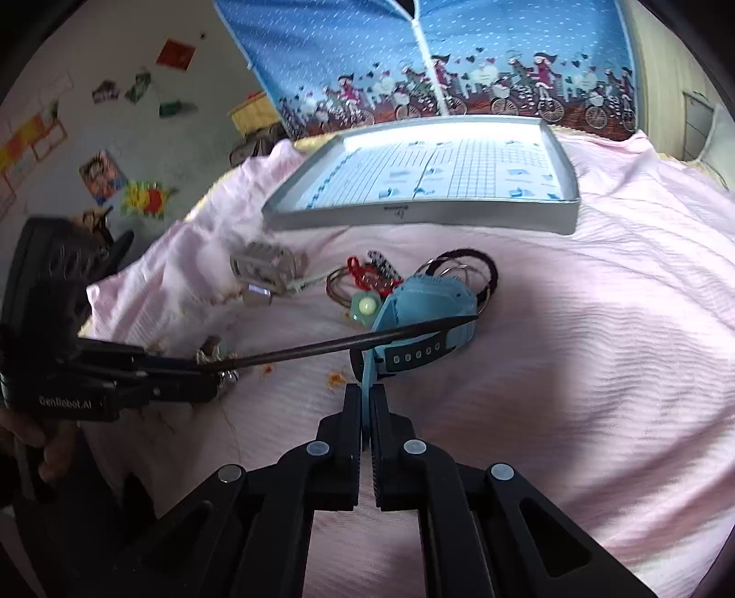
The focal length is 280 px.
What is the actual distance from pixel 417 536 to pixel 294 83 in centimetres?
137.3

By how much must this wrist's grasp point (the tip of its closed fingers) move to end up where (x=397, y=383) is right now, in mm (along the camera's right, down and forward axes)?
(17, -3, 18)

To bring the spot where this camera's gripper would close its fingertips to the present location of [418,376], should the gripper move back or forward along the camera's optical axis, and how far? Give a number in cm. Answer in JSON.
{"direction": "forward", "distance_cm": 1.9}

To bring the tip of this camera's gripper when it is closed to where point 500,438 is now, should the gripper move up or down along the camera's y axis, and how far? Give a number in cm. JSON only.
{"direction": "down", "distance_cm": 1.8}

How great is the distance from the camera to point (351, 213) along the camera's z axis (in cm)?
26.4

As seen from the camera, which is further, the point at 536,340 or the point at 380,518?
the point at 536,340

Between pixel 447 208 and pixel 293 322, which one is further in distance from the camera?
pixel 447 208

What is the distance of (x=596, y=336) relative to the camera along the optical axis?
0.409ft

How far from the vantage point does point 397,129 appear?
1.252 ft

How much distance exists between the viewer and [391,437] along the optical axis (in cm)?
8.2

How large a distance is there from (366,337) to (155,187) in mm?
2257

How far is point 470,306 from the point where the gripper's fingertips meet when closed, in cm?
7.7

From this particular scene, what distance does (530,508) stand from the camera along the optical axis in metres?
0.049

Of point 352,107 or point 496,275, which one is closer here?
point 496,275

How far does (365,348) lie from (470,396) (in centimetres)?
5.8

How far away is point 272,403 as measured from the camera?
0.492 ft

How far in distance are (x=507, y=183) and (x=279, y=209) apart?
0.282m

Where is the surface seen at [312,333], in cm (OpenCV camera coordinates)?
(-3.3, 0.8, 18.1)

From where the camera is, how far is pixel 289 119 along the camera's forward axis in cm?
104.3

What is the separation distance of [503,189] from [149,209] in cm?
219.7

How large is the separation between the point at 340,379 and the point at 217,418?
0.085 metres

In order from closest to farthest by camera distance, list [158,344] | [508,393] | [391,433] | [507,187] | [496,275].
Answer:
[391,433], [508,393], [496,275], [158,344], [507,187]

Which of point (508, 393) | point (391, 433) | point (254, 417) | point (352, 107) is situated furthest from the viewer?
point (352, 107)

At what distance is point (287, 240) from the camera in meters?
0.309

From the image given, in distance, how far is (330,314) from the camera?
7.77 inches

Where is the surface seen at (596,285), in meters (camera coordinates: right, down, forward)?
(0.159, -0.024, 0.143)

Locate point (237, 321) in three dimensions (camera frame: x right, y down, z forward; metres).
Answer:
(-0.100, 0.000, 0.210)
